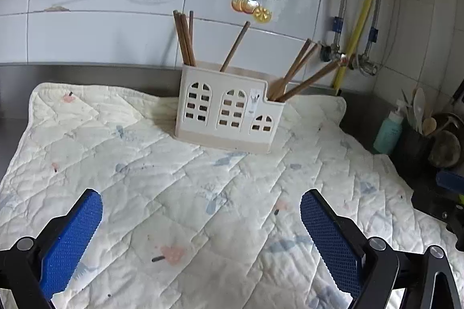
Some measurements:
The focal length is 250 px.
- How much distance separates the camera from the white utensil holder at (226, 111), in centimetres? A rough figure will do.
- about 43 centimetres
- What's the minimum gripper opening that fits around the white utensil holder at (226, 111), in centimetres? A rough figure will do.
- about 19 centimetres
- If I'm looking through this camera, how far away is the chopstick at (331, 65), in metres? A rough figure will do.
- about 0.35 metres
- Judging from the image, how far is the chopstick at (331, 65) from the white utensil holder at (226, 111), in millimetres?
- about 197 millimetres
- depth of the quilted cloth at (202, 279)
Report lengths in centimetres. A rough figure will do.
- about 22 centimetres
